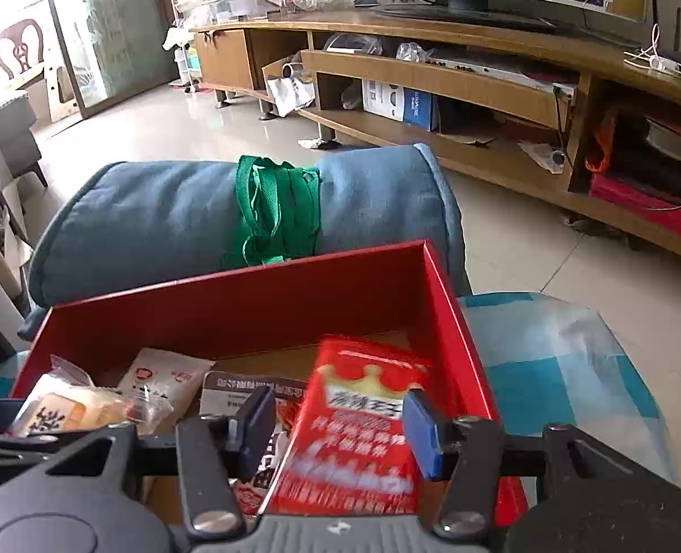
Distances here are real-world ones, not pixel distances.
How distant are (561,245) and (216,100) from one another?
63.77 inches

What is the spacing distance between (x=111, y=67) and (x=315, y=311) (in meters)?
2.708

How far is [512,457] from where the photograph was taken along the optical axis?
80 mm

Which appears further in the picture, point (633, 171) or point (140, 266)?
point (633, 171)

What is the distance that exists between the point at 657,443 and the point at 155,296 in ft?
1.158

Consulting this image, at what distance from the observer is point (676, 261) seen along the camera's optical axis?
2.282 ft

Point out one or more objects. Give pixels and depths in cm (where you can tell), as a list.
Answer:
- red box [244,296]: 27.1 cm
- long wooden TV cabinet [504,76]: 65.3 cm
- red spicy strip packet [357,439]

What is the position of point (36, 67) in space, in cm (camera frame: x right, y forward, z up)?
(-220.9, 219.9, 157.7)

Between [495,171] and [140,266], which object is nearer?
[140,266]

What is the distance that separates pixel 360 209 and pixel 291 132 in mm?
1108

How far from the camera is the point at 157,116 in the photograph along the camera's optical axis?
179.8 cm

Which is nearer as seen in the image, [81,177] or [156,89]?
[81,177]

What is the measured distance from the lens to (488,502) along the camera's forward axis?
0.192 feet

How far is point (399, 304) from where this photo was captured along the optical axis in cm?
28.2

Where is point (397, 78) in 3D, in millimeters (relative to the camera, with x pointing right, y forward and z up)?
(120, 820, 422)

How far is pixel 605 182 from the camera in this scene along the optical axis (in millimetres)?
637

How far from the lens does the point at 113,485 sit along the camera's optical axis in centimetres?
5.8

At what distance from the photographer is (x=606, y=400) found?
0.229m
